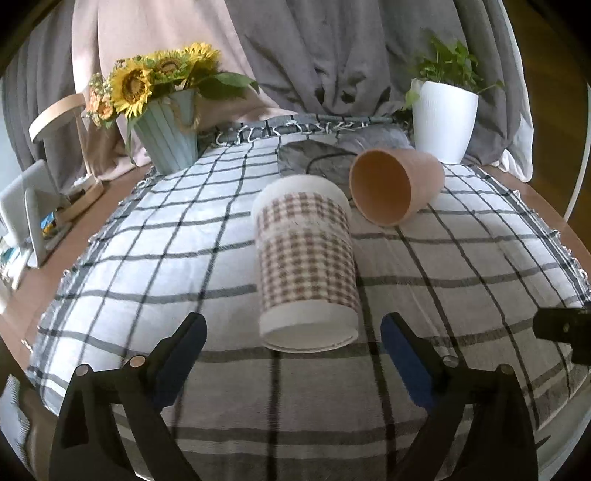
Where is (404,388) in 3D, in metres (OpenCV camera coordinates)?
(0.063, 0.077, 0.099)

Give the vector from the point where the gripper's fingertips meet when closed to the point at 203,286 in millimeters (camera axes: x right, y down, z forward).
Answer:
(-72, -6, 40)

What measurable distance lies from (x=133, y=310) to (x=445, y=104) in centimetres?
50.6

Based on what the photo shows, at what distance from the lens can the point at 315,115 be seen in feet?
1.543

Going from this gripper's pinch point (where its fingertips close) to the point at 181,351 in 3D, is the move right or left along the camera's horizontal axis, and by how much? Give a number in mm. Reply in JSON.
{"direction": "left", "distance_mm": 44}

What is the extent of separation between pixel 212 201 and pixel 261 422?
0.823 ft

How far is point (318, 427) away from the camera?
90 mm

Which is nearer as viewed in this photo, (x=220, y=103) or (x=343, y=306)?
(x=343, y=306)

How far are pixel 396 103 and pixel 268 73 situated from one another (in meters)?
0.333

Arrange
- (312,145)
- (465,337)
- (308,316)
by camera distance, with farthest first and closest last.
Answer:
(312,145), (465,337), (308,316)

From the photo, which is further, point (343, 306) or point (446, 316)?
point (446, 316)

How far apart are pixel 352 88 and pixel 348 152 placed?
352 millimetres

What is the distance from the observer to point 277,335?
99mm

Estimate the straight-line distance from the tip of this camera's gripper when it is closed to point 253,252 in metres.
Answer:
0.081

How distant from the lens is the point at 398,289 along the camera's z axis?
15.1 centimetres

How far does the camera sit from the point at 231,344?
0.436ft

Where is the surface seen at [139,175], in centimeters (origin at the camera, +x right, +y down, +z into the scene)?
(-39.3, -19.2, 46.0)

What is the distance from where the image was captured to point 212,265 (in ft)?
0.616

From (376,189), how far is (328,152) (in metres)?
0.061

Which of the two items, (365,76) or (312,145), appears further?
(365,76)

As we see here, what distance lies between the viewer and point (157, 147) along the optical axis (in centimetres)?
34.6

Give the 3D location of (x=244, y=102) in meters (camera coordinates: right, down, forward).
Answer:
(-0.118, -0.361, 0.456)

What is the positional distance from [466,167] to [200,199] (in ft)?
1.527

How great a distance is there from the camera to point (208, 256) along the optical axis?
0.647 feet

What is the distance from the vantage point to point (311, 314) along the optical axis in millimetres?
92

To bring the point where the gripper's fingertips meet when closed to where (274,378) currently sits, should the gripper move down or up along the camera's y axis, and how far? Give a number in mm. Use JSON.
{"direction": "down", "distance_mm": 38}

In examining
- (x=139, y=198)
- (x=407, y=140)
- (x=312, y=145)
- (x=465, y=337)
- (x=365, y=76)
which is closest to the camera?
(x=465, y=337)
